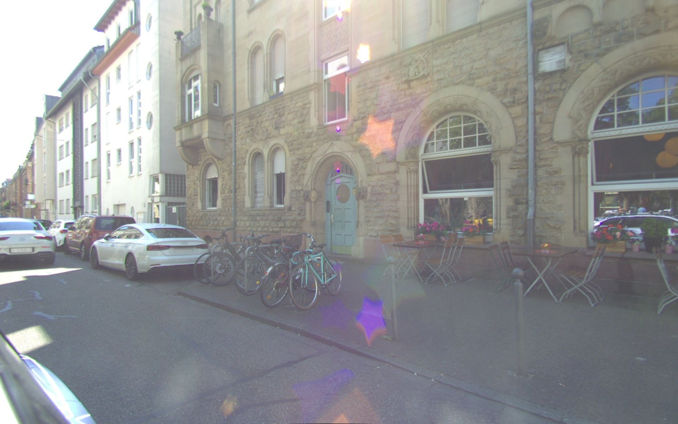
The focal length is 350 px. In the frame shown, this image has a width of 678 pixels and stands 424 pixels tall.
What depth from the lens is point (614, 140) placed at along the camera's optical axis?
6.59 meters

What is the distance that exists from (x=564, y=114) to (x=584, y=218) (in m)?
1.88

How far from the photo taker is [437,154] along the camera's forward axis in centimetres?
849

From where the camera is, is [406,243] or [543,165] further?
[406,243]

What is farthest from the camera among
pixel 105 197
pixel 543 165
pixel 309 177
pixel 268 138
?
pixel 105 197

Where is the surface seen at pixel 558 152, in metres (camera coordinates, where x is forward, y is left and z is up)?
(6.52, -4.16, 1.05)

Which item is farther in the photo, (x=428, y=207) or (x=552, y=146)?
(x=428, y=207)

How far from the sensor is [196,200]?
16.3 meters

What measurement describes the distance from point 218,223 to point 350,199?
612 centimetres

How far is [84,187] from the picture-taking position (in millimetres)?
30484

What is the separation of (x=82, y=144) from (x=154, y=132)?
53.6 feet

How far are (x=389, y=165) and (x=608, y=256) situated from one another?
4.82m

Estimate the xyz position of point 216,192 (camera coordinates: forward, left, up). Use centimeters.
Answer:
(1739, 579, 91)

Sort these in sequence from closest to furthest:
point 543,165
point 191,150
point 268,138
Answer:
1. point 543,165
2. point 268,138
3. point 191,150

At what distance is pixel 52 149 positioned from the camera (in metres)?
39.6

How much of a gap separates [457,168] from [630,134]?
6747 mm

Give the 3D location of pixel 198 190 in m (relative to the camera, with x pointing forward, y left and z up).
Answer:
(16.21, 6.19, 0.92)

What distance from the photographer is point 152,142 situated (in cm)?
1991

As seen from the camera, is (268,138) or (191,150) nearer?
(268,138)

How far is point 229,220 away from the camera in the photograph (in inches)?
566

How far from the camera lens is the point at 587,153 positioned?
627cm

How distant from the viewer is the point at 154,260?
8.28 metres

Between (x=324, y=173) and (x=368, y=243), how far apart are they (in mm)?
2784
